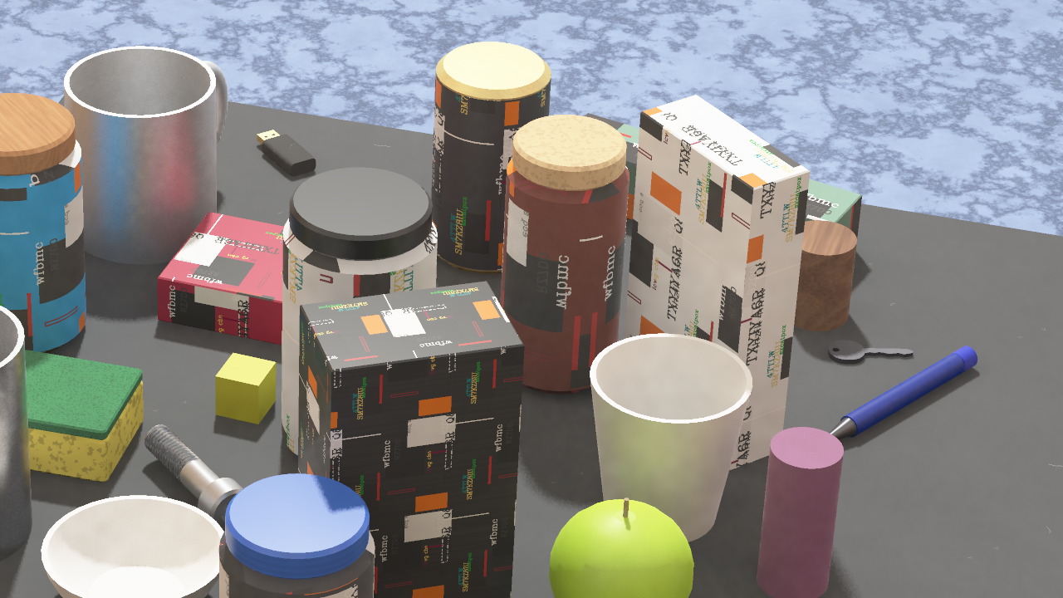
Q1. Distance of the can located at column 480, row 145 from the lens?
A1. 1.86 metres

Q2. Let me know the depth of the spot at pixel column 242, row 478.
A2. 1.73 metres

Q3. If I drew a straight line from the can located at column 480, row 145 to the jar located at column 564, row 247, how long would it be?
A3. 0.13 metres

Q4. which is deeper the box located at column 719, row 249 or the plug located at column 286, row 153
A4. The plug

Q5. What's the 3D distance the plug located at column 286, row 153 to the spot at pixel column 420, row 256?
A5. 0.35 metres

